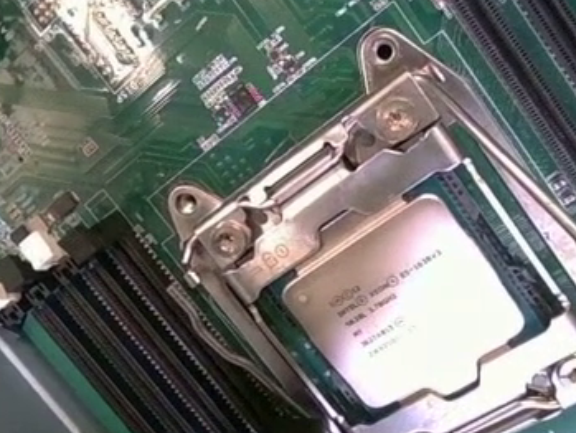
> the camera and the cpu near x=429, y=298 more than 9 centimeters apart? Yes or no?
yes
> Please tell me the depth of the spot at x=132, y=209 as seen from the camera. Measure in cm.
~16.0 centimeters
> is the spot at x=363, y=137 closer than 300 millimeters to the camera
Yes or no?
yes
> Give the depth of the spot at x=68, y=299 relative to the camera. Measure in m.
~0.163 meters
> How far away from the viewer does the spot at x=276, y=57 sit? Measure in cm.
~14.5 centimeters
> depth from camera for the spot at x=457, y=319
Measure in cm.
~14.6 centimeters
